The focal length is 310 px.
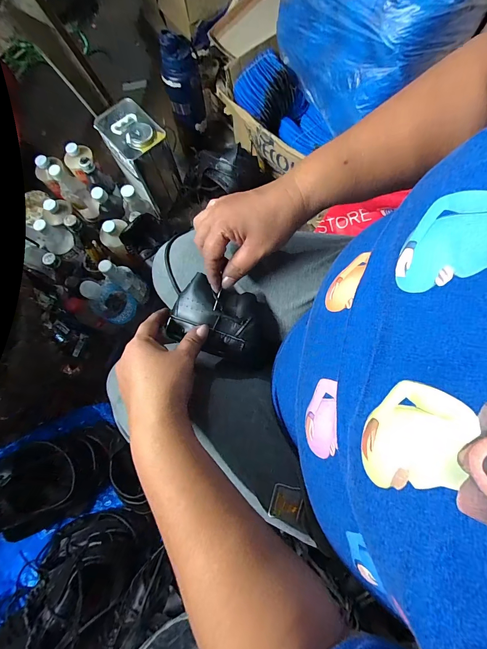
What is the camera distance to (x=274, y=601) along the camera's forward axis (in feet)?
0.600

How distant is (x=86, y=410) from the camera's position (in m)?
0.744

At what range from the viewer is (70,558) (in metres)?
0.586

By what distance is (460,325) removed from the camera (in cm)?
14.0

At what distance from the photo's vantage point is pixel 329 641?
0.190m

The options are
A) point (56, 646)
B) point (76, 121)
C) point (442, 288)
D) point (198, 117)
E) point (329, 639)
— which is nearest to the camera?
point (442, 288)

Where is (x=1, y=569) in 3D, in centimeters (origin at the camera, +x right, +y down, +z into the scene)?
(-51.9, 52.6, 66.4)

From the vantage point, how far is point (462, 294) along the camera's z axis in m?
0.143

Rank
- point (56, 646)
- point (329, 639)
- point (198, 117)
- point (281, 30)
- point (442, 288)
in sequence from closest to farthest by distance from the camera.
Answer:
point (442, 288), point (329, 639), point (56, 646), point (281, 30), point (198, 117)

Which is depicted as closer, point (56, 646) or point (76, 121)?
point (56, 646)

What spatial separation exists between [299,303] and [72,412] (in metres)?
0.636

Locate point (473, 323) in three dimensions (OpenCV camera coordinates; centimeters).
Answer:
(10.1, 0.0, 13.6)

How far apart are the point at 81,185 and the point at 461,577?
100.5cm

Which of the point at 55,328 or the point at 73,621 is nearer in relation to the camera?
the point at 73,621

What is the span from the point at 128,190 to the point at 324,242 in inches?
20.68

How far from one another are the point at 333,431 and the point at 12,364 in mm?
523

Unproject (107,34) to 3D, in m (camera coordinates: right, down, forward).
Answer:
(-0.512, -1.089, 1.162)

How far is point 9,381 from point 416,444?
1.912 ft

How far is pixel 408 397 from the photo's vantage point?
14.7cm

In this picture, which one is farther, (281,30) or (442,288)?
(281,30)

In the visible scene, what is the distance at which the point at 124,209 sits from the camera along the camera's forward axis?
2.572 ft

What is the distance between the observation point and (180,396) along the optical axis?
0.866ft

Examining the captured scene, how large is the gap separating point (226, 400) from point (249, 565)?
0.160 metres
